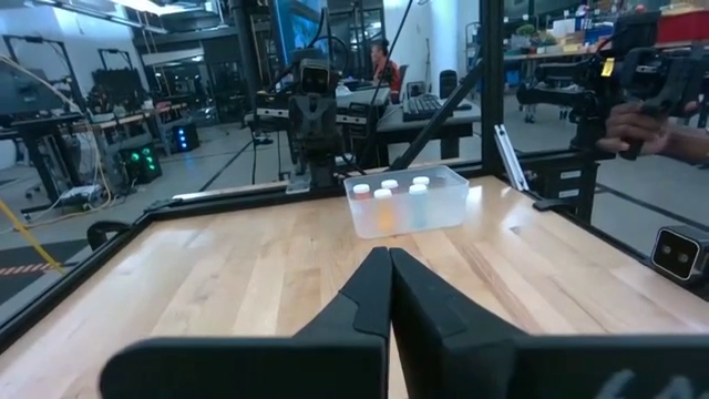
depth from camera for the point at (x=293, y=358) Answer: 0.036 m
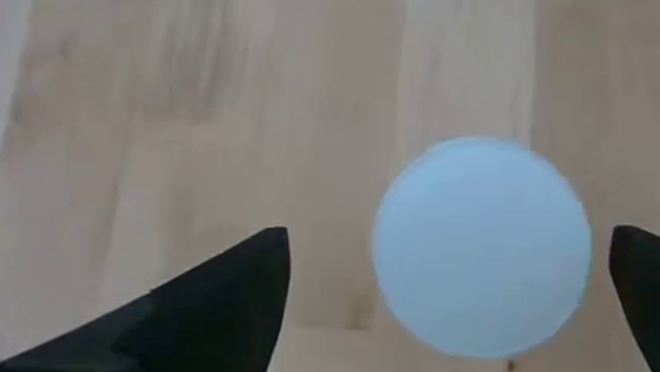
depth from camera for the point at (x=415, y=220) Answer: 0.102 m
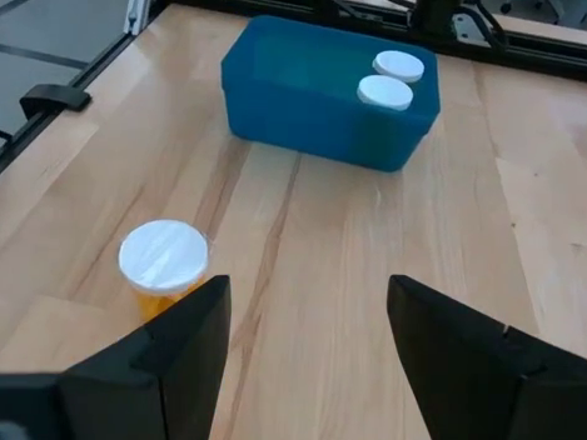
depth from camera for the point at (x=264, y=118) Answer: 0.355 m
